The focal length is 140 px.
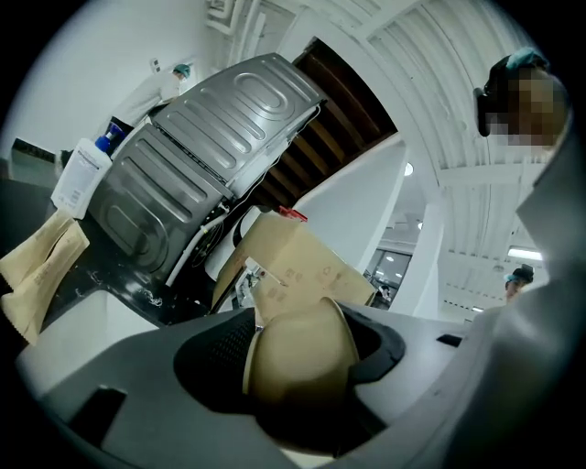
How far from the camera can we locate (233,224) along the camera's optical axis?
1381mm

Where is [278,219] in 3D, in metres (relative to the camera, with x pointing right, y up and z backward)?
(-0.049, 0.047, -0.474)

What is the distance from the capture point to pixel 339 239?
1.060m

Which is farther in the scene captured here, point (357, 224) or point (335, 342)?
point (357, 224)

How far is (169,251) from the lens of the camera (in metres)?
0.425

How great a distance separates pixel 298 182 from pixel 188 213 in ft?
5.737

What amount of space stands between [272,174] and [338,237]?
4.429 feet

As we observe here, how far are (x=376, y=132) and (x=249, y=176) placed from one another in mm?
1543

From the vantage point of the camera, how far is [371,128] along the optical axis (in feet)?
3.915

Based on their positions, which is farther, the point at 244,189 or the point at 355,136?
the point at 355,136

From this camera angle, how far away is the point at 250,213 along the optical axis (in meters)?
1.268

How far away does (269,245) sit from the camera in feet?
1.346

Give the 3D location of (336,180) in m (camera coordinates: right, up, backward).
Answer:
(0.610, 0.731, -1.824)

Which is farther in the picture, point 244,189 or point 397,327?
point 244,189

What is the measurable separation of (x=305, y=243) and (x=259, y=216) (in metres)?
0.426

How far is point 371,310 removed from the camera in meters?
0.080

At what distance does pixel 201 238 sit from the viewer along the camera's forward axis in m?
0.516

